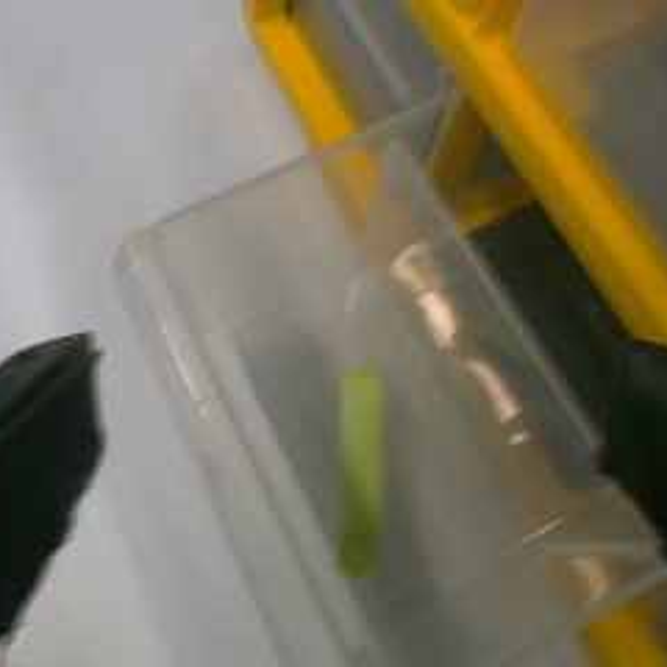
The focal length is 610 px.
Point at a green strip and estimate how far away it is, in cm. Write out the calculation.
Pixel: (362, 468)
Opposite edges: (360, 576), (364, 368)
Apparent span = √((364 - 360)² + (576 - 368)²) = 208 px
Real span ≈ 6.6 cm
Distance from the camera = focal length × real span / apparent span = 610 × 6.6 / 208 = 19.4 cm
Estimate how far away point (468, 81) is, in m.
0.149
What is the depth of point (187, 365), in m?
0.129
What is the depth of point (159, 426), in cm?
23.1
